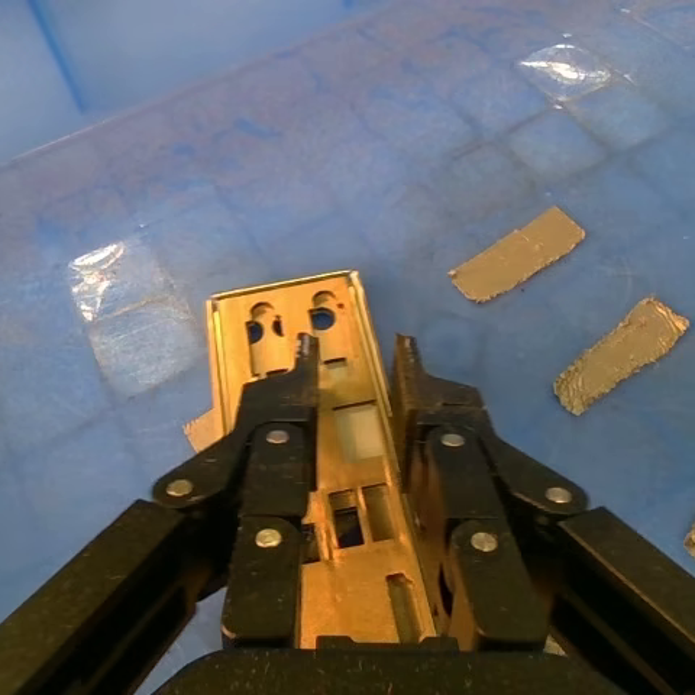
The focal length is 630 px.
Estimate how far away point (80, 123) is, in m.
0.272
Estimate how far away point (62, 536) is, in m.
0.175
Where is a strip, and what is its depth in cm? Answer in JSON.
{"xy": [650, 329], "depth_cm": 19.2}
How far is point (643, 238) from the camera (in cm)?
21.3
